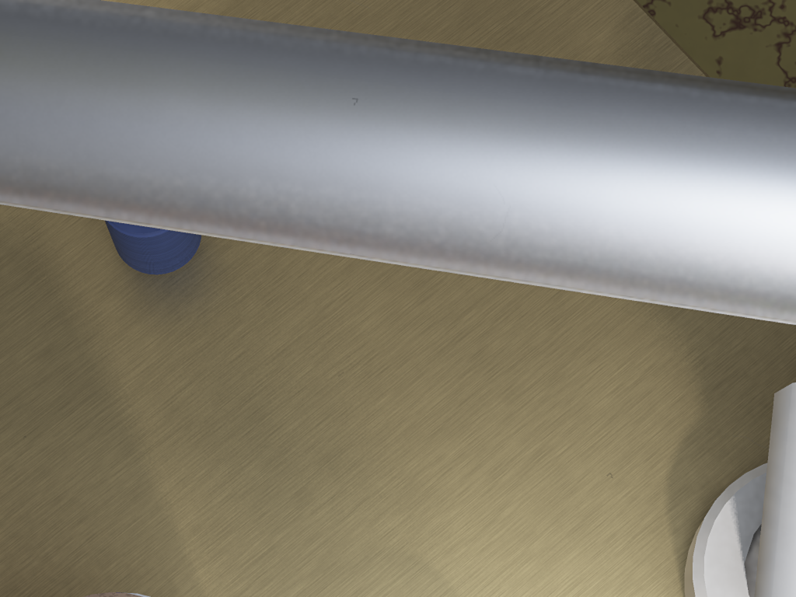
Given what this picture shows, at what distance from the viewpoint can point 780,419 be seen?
757 millimetres

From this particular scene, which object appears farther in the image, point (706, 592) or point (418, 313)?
point (418, 313)

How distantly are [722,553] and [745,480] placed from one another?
3.1 cm

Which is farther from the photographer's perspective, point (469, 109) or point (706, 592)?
point (706, 592)

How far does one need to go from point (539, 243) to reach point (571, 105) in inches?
1.31

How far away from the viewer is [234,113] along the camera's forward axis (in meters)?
0.53

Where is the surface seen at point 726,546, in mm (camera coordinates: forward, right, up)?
(856, 129, -97)

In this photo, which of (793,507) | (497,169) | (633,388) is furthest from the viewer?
(633,388)

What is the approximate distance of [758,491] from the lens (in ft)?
2.83

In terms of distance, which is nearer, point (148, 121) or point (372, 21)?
point (148, 121)

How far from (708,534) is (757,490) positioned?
0.087 ft

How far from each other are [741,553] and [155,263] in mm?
269

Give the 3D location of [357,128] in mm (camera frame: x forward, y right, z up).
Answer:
(520, -10, 40)

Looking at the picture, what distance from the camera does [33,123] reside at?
54.0cm

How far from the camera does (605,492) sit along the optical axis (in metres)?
0.90

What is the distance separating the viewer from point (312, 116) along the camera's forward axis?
523 millimetres

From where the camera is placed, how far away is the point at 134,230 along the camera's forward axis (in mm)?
882

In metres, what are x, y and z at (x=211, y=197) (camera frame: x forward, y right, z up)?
(0.535, -0.046, 0.025)

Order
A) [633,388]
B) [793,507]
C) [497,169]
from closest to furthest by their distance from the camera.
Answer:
[497,169]
[793,507]
[633,388]

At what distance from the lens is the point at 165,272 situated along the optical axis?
92.6cm

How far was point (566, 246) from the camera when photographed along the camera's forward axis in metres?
0.51

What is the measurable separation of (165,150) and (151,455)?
389 millimetres

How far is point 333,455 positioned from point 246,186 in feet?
1.26
